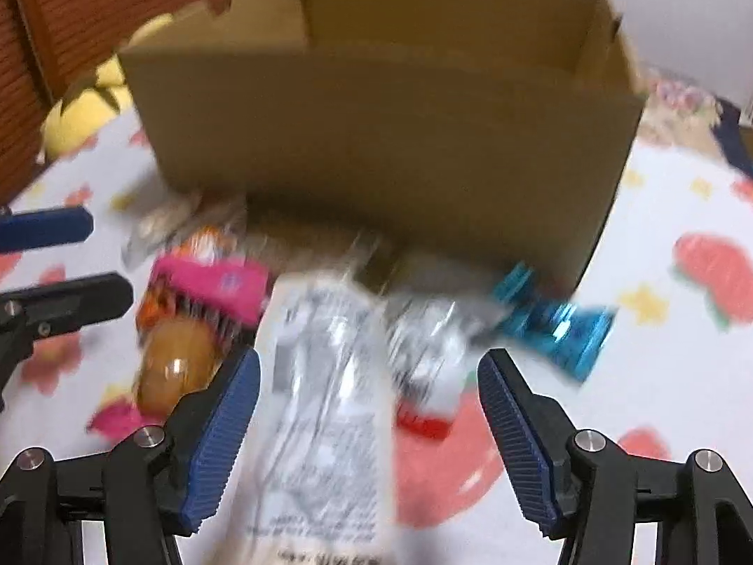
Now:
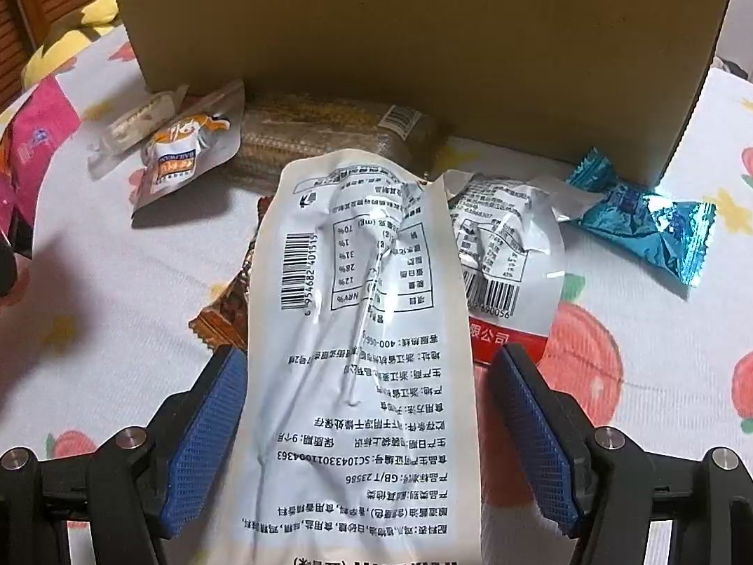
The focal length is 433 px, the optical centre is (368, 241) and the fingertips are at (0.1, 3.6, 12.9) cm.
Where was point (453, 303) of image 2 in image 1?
[385, 395]
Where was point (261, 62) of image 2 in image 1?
[260, 181]
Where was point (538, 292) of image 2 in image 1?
[448, 388]
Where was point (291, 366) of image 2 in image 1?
[279, 431]
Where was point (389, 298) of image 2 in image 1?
[344, 389]
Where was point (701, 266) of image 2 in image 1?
[594, 363]
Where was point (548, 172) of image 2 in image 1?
[479, 283]
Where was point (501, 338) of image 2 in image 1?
[419, 419]
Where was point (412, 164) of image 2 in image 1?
[371, 281]
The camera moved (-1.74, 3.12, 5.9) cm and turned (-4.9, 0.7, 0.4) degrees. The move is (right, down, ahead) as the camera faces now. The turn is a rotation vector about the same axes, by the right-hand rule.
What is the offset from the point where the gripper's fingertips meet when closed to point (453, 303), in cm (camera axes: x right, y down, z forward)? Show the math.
Match in image 1: (385, 395)
Lens distortion: small
With the camera's turn undone = (385, 395) rotated by (4.9, -0.7, -0.4) degrees = (380, 354)
Parallax in x = 380 - 453 = -73 px
Pixels from centre = 380 - 368 = 12 px
Depth = (focal length · move right - pixels from centre · move ahead) / parallax = (433 · (-1.74) - 12 · 5.9) / (-73) = (-753.42 - 70.8) / (-73) = -824.22 / (-73) = 11.3 cm
Right of the camera = (x - centre x) · depth / focal length = (453 - 368) · 11.3 / 433 = 2.2 cm
Down from the camera = (y - centre y) · depth / focal length = (303 - 241) · 11.3 / 433 = 1.6 cm
Offset = (right, down, depth) - fingertips = (2.2, 1.6, 11.3) - (0.1, 3.6, 12.9) = (2.1, -2.0, -1.6) cm
Would the fingertips close on that exact spot? no
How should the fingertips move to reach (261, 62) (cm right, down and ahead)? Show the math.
Match in image 1: (260, 181)
Lens distortion: too large to triangulate
Depth by eye ≈ 19.9 cm
Right of the camera ≈ -5.3 cm
Down from the camera ≈ -9.0 cm
Offset = (right, down, depth) - fingertips = (-5.3, -9.0, 19.9) - (0.1, 3.6, 12.9) = (-5.4, -12.6, 7.0) cm
Would the fingertips close on that exact spot? no
